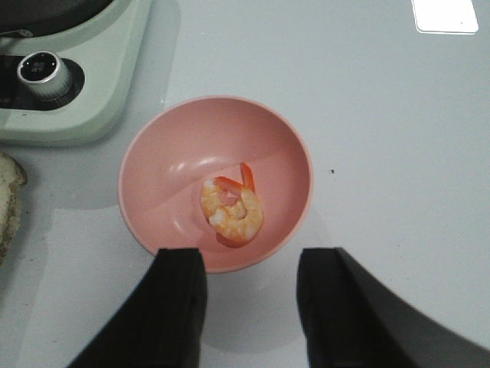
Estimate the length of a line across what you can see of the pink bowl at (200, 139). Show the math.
Physical size ≈ 13.4 cm
Opposite edges: (126, 152), (306, 211)
Apparent size = √((306 - 126)² + (211 - 152)²) = 189 px
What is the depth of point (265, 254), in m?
0.241
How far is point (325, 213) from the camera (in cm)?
31.2
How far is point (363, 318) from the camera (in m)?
0.082
